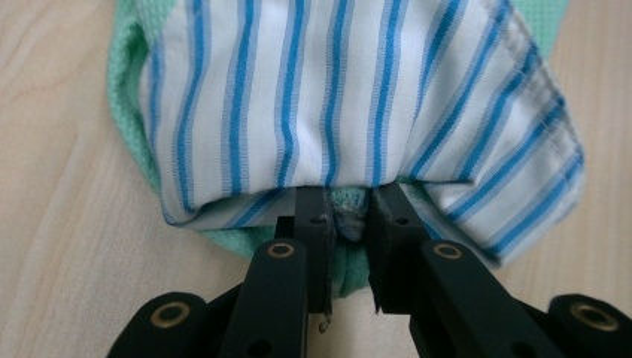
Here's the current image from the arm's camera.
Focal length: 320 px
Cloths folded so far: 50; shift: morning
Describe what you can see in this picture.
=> A black gripper is closing on a bundle of blue-and-white striped and mint green fabric on a pale wood-look surface.
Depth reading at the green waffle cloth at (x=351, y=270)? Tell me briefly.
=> It's roughly 9.4 centimeters from the lens.
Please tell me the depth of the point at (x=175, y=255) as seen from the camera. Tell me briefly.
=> Estimated at 10.8 centimeters.
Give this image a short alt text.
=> Black gripper jaws pinching striped and green fabric on a light wooden surface.
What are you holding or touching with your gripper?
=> Bunched-up fabric
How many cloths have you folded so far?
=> I have folded 50 cloths so far.
